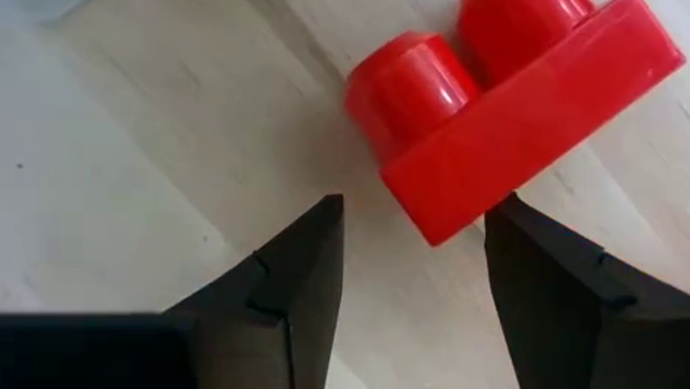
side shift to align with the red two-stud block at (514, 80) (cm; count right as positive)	2
